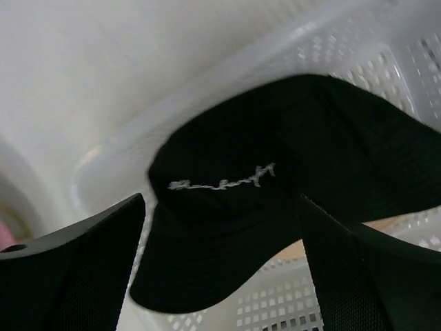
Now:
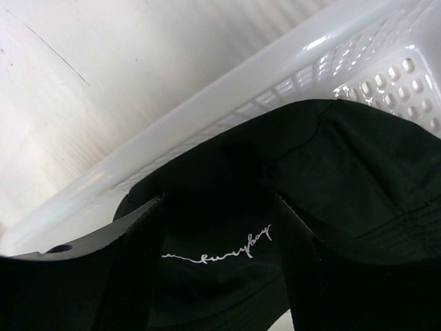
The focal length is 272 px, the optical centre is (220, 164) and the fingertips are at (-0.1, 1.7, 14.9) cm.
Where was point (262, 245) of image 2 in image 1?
[267, 178]
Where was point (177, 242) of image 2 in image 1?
[203, 165]
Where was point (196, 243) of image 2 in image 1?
[217, 167]
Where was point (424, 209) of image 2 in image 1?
[387, 160]
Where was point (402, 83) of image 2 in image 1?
[377, 71]
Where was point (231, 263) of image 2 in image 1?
[242, 189]
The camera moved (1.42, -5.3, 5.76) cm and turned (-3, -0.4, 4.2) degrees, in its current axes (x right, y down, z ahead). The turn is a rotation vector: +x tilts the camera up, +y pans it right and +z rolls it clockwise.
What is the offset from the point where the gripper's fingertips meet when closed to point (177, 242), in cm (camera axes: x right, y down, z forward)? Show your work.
Match in image 1: (203, 165)
Lens distortion: small
Without the rotation = (203, 165) rotated by (3, 0.4, -4.2) degrees = (204, 152)
Shift in y = 152 - 242 = -90 px
Pixels from centre = 152 - 164 = -12 px
Depth = (focal length * move down - pixels from centre * move ahead) / shift = (272 * (-5.3) - (-12) * 5.76) / (-90) = (-1441.6 - (-69.12)) / (-90) = -1372.48 / (-90) = 15.2 cm
Right of the camera = (x - centre x) * depth / focal length = (177 - 220) * 15.2 / 272 = -2.4 cm
Down from the camera = (y - centre y) * depth / focal length = (242 - 164) * 15.2 / 272 = 4.4 cm
From the fingertips = (right, down, depth) - fingertips = (-2.4, 4.4, 15.2) - (-0.1, 1.7, 14.9) = (-2.3, 2.7, 0.3) cm
Is that point where the fingertips would close? no
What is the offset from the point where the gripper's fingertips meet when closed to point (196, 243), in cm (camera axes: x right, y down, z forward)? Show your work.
Match in image 1: (217, 167)
Lens distortion: small
Without the rotation = (217, 167) rotated by (3, 0.4, -4.2) degrees = (219, 153)
Shift in y = 153 - 243 = -90 px
Pixels from centre = 153 - 164 = -11 px
Depth = (focal length * move down - pixels from centre * move ahead) / shift = (272 * (-5.3) - (-11) * 5.76) / (-90) = (-1441.6 - (-63.36)) / (-90) = -1378.24 / (-90) = 15.3 cm
Right of the camera = (x - centre x) * depth / focal length = (196 - 220) * 15.3 / 272 = -1.4 cm
Down from the camera = (y - centre y) * depth / focal length = (243 - 164) * 15.3 / 272 = 4.4 cm
From the fingertips = (right, down, depth) - fingertips = (-1.4, 4.4, 15.3) - (-0.1, 1.7, 14.9) = (-1.3, 2.7, 0.4) cm
Is that point where the fingertips would close? no
